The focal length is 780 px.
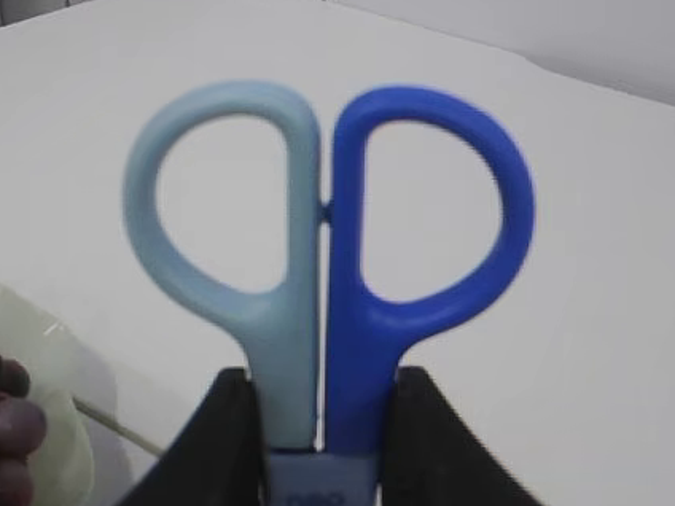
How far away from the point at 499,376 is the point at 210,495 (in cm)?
33.3

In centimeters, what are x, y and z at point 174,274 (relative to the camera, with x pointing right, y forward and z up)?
(-2.3, 10.8, -0.3)

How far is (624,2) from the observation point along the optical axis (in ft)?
2.33

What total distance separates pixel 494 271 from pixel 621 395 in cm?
32.0

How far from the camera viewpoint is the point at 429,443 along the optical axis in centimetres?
9.3

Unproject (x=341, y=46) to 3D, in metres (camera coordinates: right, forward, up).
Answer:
(0.004, 0.755, 0.201)

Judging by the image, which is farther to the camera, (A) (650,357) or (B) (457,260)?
(B) (457,260)

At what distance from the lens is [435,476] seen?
8.6 cm

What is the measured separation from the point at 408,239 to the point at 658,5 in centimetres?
37.9

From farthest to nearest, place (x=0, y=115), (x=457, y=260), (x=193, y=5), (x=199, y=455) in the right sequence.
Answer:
(x=193, y=5)
(x=0, y=115)
(x=457, y=260)
(x=199, y=455)

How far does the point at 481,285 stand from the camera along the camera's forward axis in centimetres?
10.9

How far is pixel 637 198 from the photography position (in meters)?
0.56

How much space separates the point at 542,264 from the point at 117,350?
0.842 ft

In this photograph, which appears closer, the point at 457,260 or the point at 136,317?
the point at 136,317

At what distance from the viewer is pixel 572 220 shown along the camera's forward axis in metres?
0.53

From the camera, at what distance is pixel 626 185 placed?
0.58 meters

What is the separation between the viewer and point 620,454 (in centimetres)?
36.6

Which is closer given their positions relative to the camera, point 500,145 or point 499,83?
point 500,145

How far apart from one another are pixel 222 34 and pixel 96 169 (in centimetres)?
27.8

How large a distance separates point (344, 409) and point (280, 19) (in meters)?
0.74

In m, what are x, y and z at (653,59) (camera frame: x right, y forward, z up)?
(0.289, 0.720, 0.178)

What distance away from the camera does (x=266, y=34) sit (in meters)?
0.76

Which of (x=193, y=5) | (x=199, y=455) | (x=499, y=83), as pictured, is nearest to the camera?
(x=199, y=455)
